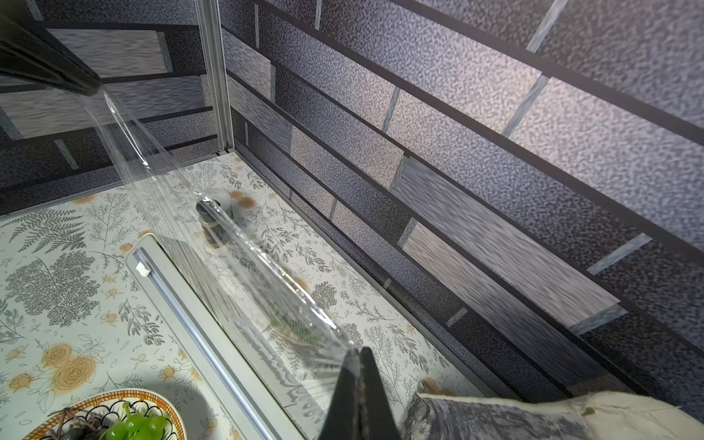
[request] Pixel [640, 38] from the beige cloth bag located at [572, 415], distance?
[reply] 32.4cm
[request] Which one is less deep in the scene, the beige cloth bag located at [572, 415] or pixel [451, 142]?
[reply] The beige cloth bag located at [572, 415]
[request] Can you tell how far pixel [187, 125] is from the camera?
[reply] 69.1cm
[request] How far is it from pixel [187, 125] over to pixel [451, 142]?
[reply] 70.8cm
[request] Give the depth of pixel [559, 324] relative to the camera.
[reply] 38.6cm
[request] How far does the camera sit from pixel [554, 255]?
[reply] 35.2cm
